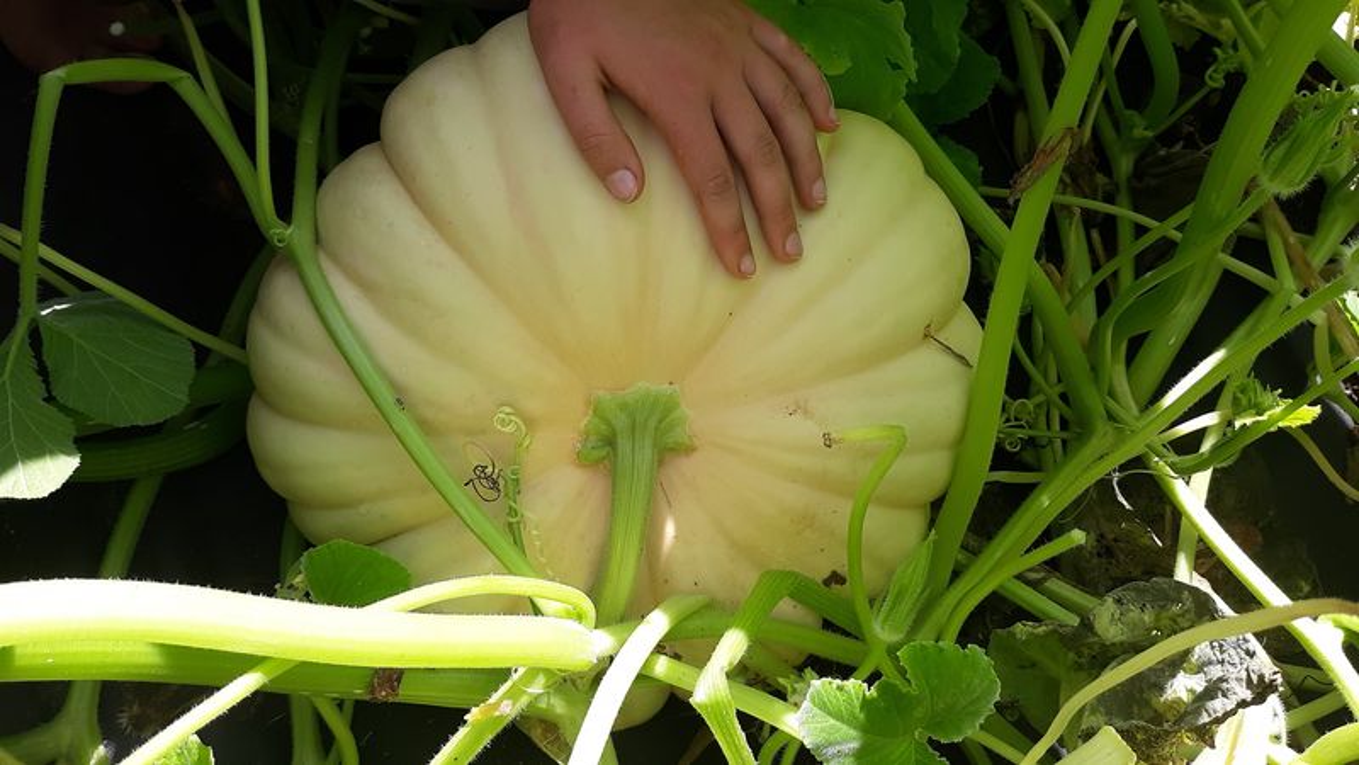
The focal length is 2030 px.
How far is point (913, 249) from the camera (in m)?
0.99
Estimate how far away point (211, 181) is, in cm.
117.6
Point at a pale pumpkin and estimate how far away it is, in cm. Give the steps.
Location: (597, 318)
Edges: (255, 308), (964, 385)
Size in pixels = √((964 − 255)² + (385 − 308)²) = 713 px
True size ≈ 34.3 cm
Depth = focal length × true size / size in pixels = 2030 × 34.3 / 713 = 97.7 cm
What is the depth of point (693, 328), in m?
0.96
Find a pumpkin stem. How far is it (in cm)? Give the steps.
Location: (634, 476)
Edges: (610, 623), (642, 383)
Size in pixels = √((642 − 610)² + (623 − 383)²) = 242 px
True size ≈ 11.4 cm
Depth = focal length × true size / size in pixels = 2030 × 11.4 / 242 = 95.6 cm
